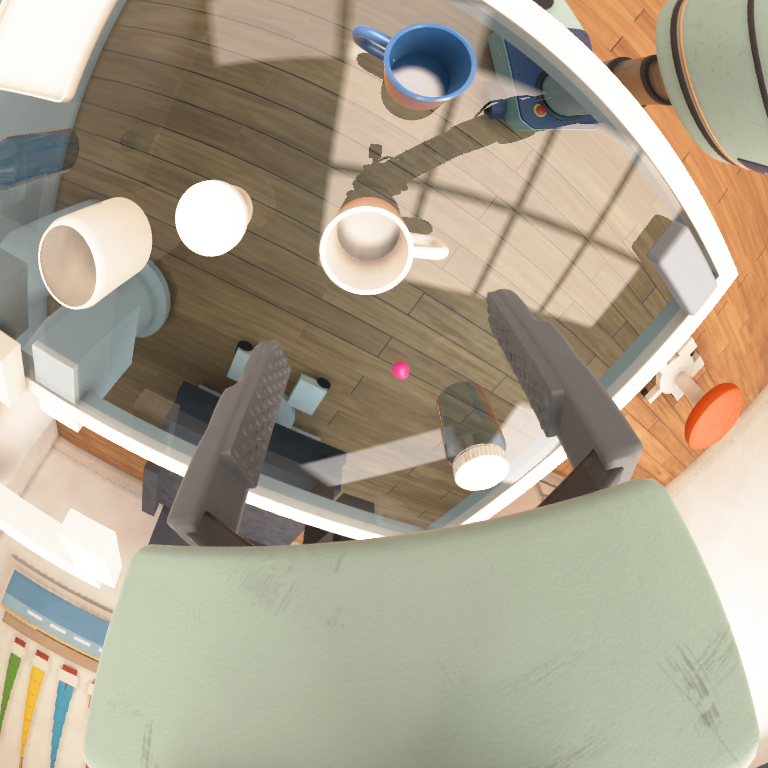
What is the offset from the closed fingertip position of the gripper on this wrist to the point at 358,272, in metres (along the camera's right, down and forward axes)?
(-0.024, -0.086, 0.191)

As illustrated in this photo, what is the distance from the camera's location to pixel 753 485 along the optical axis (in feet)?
5.770

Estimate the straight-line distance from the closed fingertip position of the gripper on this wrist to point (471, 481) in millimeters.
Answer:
302

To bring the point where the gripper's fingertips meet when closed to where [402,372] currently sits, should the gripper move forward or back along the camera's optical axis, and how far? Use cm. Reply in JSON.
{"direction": "forward", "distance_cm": 29.4}

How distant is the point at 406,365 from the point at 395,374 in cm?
1.7

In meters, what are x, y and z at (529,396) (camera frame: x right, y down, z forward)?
(0.042, 0.004, 0.096)

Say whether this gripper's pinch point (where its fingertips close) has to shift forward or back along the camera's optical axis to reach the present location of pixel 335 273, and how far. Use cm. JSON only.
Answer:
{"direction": "forward", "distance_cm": 15.7}

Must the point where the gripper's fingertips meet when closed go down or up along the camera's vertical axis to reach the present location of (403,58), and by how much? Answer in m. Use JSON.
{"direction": "up", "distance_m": 0.281}

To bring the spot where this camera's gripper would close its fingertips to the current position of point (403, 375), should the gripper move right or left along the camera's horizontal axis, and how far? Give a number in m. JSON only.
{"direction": "right", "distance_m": 0.024}

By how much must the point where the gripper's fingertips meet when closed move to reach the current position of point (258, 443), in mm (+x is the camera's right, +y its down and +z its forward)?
(-38, 38, -31)

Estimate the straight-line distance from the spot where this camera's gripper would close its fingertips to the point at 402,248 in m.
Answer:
0.206

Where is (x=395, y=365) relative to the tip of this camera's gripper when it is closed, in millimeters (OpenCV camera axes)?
(14, -3, 298)

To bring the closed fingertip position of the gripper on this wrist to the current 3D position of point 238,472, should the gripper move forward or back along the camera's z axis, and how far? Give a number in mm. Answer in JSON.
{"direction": "back", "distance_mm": 43}

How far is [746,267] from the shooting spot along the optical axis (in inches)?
51.09

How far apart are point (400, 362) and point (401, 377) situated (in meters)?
0.018

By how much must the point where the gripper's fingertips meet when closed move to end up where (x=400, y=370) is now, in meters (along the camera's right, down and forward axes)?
(0.020, 0.004, 0.294)

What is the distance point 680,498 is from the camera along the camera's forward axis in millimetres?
2411

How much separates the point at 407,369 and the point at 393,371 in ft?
0.057

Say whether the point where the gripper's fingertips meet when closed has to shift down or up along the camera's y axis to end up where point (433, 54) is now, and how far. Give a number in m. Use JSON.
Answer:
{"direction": "up", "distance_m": 0.282}

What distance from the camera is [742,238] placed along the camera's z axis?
47.05 inches
